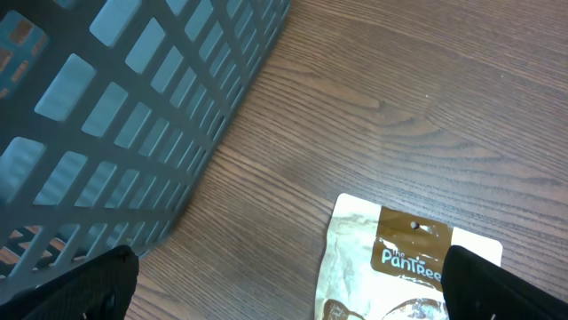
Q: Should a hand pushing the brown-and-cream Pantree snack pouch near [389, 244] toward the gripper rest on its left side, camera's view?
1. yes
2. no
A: 2
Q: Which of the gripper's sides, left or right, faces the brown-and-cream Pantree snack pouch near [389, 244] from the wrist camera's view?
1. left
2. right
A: 2
